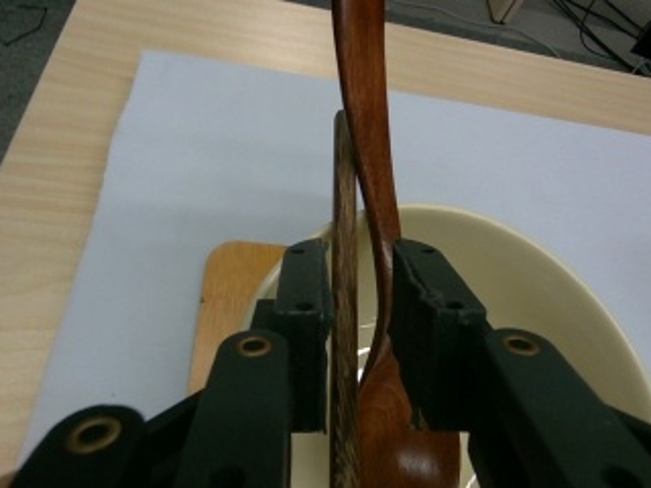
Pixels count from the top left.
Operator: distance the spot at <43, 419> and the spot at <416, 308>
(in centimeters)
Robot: 14.1 cm
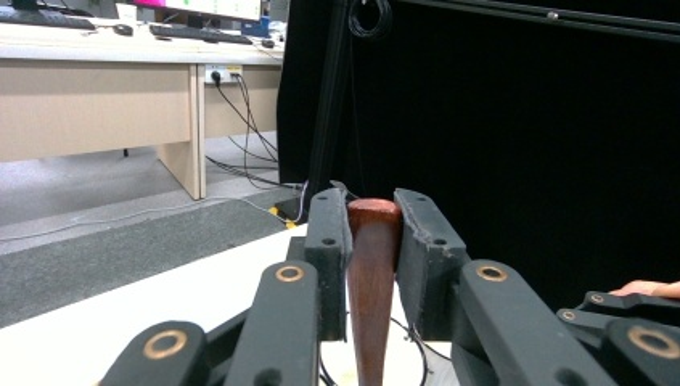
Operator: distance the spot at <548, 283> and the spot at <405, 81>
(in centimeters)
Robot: 85.5 cm
